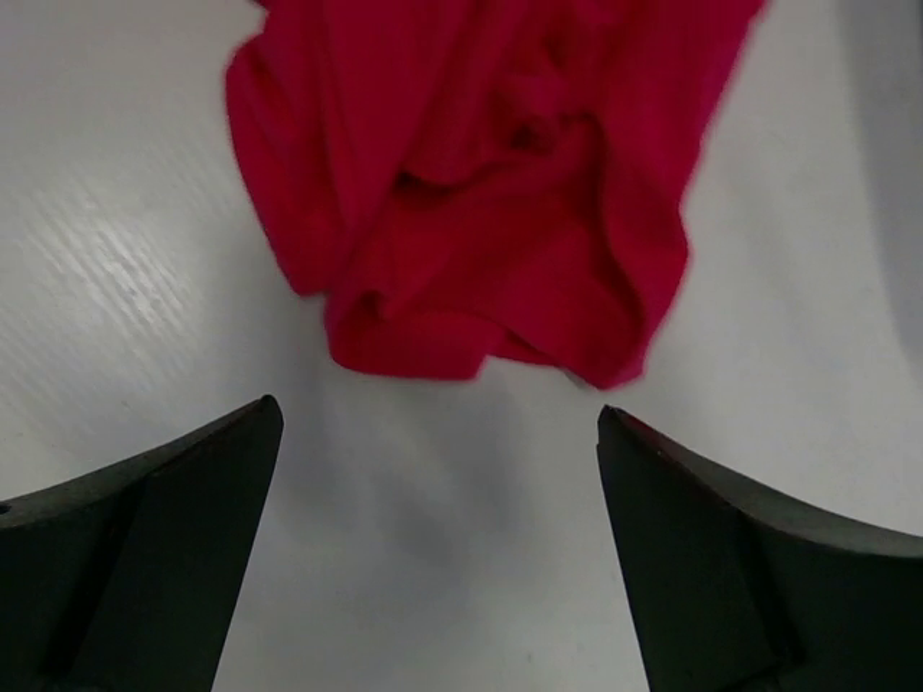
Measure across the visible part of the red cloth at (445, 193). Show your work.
Actual size ≈ 13.6 cm
Endpoints: (251, 193), (681, 193)
Apparent size = 681 − 251 = 430 px
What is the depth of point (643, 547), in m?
0.113
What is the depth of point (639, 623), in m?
0.115
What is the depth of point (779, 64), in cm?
22.1
